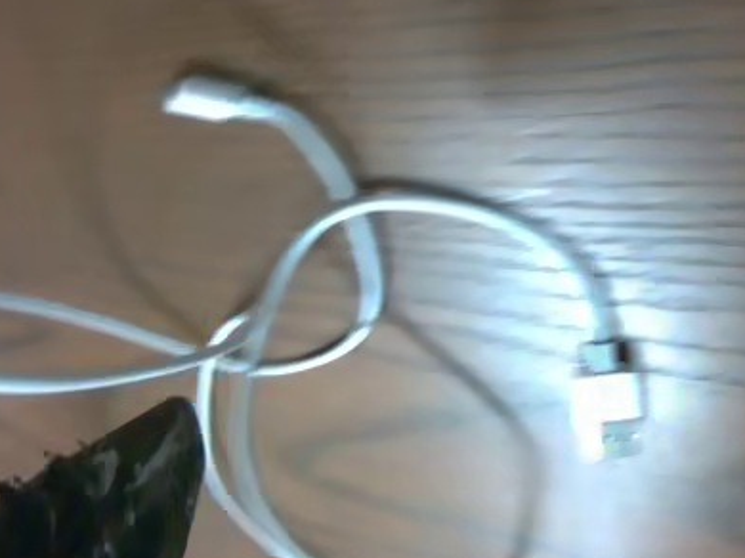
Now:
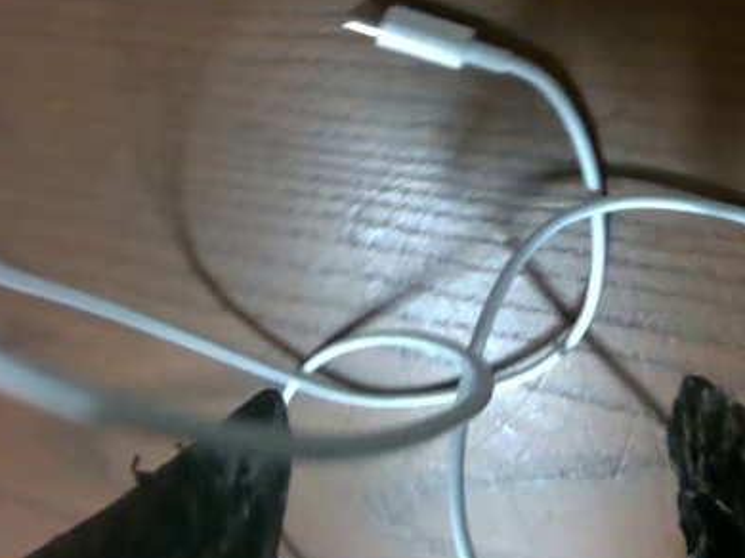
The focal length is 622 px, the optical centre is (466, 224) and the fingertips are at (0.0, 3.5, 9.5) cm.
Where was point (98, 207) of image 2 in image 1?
[47, 235]
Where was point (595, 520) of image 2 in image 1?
[444, 465]
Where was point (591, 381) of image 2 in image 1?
[401, 348]
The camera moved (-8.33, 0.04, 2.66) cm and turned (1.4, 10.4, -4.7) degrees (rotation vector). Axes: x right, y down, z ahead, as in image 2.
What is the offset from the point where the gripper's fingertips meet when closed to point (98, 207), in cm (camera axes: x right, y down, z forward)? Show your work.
Match in image 1: (47, 235)
Lens distortion: small
With the camera's turn undone = (47, 235) rotated by (-1.4, -10.4, 4.7) degrees = (-142, 208)
Shift in x = -142 - 98 = -240 px
Pixels from centre = -142 - 466 = -608 px
Depth = (focal length * move right - pixels from centre * move ahead) / shift = (622 * (-8.33) - (-608) * 2.66) / (-240) = (-5181.26 - (-1617.28)) / (-240) = -3563.98 / (-240) = 14.8 cm
Right of the camera = (x - centre x) * depth / focal length = (98 - 466) * 14.8 / 622 = -8.8 cm
Down from the camera = (y - centre y) * depth / focal length = (207 - 224) * 14.8 / 622 = -0.4 cm
Offset = (right, down, depth) - fingertips = (-8.8, -0.4, 14.8) - (0.0, 3.5, 9.5) = (-8.8, -3.9, 5.3) cm
Between the fingers? no
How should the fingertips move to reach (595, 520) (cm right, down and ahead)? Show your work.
Match in image 1: (444, 465)
Lens distortion: small
With the camera's turn undone = (444, 465) rotated by (-1.4, -10.4, 4.7) degrees = (307, 482)
Shift in x = 307 - 595 = -288 px
Pixels from centre = 307 - 466 = -159 px
Depth = (focal length * move right - pixels from centre * move ahead) / shift = (622 * (-8.33) - (-159) * 2.66) / (-288) = (-5181.26 - (-422.94)) / (-288) = -4758.32 / (-288) = 16.5 cm
Right of the camera = (x - centre x) * depth / focal length = (595 - 466) * 16.5 / 622 = 3.4 cm
Down from the camera = (y - centre y) * depth / focal length = (520 - 224) * 16.5 / 622 = 7.9 cm
Offset = (right, down, depth) - fingertips = (3.4, 7.9, 16.5) - (0.0, 3.5, 9.5) = (3.4, 4.4, 7.0) cm
Between the fingers? no
